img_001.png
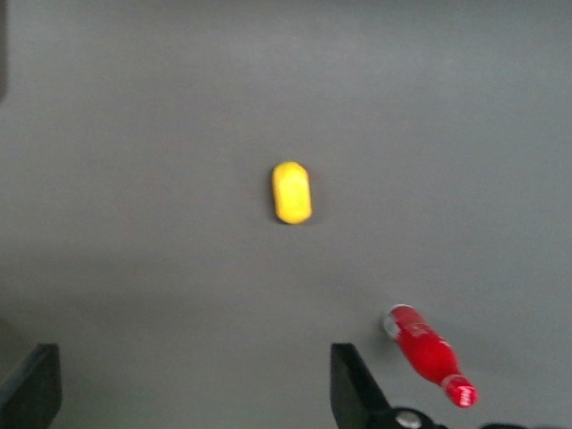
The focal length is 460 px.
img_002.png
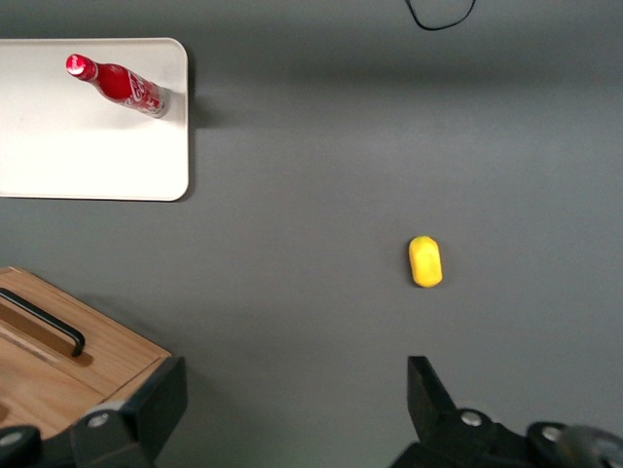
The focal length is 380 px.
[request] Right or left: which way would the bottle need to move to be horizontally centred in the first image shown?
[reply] Left.
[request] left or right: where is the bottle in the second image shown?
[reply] Left.
